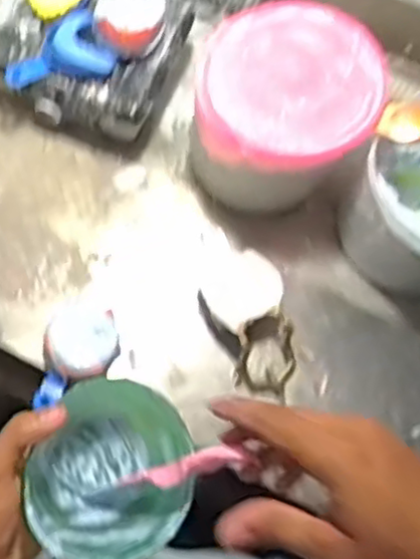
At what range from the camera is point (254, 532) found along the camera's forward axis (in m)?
0.401

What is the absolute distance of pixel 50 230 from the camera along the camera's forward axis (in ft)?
2.331

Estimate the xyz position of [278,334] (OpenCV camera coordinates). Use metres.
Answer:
(0.065, 0.051, 0.700)

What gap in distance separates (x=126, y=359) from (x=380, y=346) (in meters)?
0.249

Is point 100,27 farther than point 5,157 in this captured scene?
No

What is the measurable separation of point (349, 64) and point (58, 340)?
14.48 inches

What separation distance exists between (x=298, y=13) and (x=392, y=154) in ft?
0.512

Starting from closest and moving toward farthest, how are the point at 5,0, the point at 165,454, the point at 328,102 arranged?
the point at 165,454 → the point at 328,102 → the point at 5,0

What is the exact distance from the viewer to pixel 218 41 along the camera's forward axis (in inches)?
23.66

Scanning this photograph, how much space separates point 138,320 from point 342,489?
34.5 cm

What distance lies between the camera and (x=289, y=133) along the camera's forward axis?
22.77 inches

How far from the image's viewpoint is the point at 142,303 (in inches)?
27.54

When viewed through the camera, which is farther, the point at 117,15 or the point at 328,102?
the point at 117,15

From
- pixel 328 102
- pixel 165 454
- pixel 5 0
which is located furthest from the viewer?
pixel 5 0

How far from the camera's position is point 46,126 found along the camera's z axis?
743 millimetres

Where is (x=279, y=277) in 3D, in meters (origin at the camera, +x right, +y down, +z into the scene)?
(0.066, -0.005, 0.685)

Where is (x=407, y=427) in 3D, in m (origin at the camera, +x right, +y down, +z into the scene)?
(0.181, 0.133, 0.698)

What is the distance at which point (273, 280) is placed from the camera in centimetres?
68.5

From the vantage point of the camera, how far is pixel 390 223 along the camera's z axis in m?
0.603

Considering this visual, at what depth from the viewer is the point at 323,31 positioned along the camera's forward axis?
0.602m

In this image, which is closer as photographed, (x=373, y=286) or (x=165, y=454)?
(x=165, y=454)

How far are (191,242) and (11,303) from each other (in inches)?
7.68

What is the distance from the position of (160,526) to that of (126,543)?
0.096 ft
